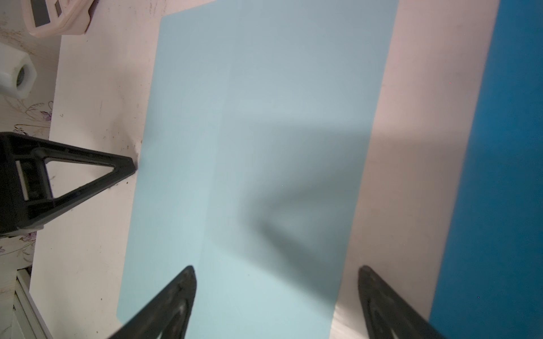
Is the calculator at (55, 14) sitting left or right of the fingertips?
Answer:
From what I can see, left.
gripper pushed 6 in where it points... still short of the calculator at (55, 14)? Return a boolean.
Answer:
true
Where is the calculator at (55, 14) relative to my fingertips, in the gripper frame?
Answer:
Move 12.0 in to the left, 5.8 in up and 10.2 in forward.
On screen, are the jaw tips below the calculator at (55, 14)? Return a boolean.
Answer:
True.
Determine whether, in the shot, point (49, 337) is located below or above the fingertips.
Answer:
Point (49, 337) appears below the fingertips in the shot.
